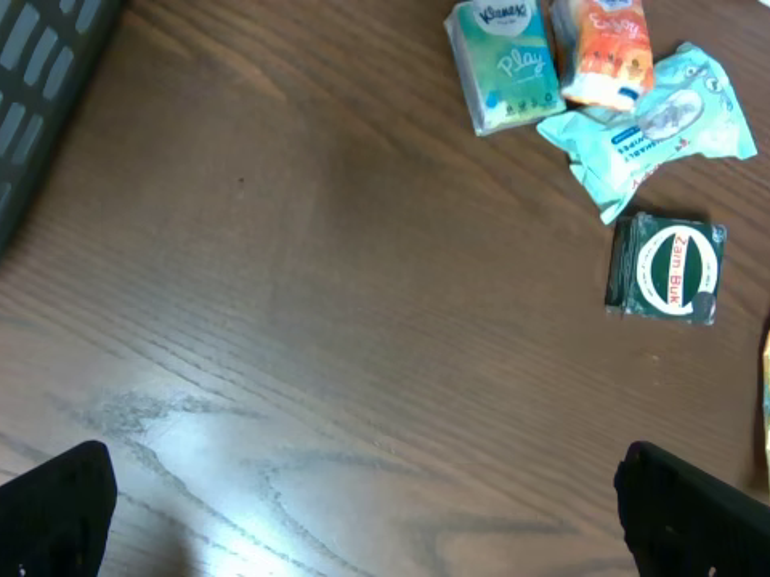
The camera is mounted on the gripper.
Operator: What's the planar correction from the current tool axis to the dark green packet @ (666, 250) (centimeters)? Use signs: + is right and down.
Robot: [+19.0, +4.8]
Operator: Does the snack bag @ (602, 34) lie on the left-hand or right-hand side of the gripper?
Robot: right
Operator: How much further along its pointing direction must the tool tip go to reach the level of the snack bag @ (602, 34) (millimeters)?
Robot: 251
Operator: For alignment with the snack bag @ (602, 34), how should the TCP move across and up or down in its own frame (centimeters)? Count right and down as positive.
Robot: [+13.4, -7.3]
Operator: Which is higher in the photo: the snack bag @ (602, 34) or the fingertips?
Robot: the snack bag @ (602, 34)
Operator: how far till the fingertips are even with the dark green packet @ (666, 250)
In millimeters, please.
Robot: 229
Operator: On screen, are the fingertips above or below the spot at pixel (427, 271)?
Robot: below
